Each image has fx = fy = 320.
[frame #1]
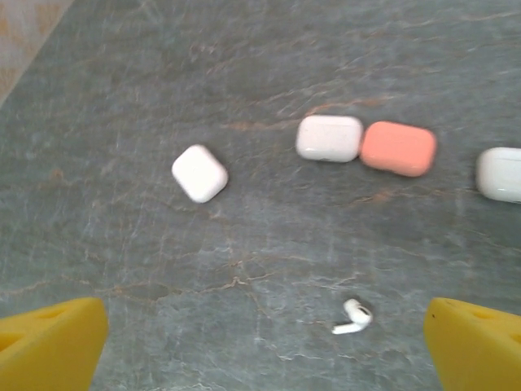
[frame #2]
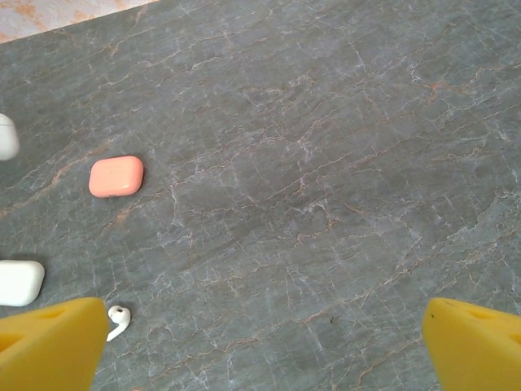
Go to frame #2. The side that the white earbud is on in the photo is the left.
